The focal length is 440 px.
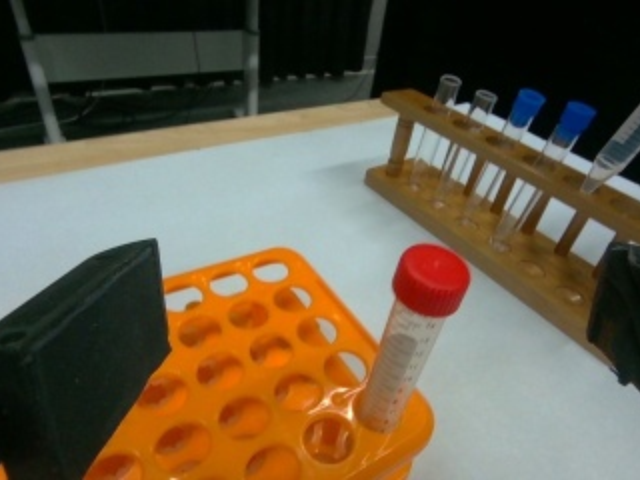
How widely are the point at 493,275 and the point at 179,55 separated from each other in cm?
164.3

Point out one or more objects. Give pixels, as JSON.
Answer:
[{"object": "rack", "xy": [553, 235]}]

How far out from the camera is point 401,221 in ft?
1.178

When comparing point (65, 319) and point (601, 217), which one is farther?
point (601, 217)

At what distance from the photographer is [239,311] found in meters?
0.203

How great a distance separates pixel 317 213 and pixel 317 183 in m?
0.049

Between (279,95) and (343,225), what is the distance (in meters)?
2.122

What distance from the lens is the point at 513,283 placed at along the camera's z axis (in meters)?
0.297

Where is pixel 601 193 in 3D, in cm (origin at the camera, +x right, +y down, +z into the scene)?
(16.8, -2.8, 25.2)

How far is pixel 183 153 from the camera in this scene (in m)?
0.409

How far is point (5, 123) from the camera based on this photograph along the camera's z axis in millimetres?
1700

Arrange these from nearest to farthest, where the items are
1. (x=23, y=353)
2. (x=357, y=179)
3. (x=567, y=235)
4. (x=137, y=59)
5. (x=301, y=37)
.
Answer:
1. (x=23, y=353)
2. (x=567, y=235)
3. (x=357, y=179)
4. (x=137, y=59)
5. (x=301, y=37)

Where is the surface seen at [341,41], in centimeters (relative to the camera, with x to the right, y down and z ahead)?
(12.0, -112.2, 244.2)

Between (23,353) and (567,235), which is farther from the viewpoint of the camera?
(567,235)

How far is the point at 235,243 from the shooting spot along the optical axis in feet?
1.025

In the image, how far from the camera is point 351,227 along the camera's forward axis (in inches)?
13.56

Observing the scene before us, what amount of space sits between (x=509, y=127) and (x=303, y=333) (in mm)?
197

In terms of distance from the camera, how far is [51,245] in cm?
29.1
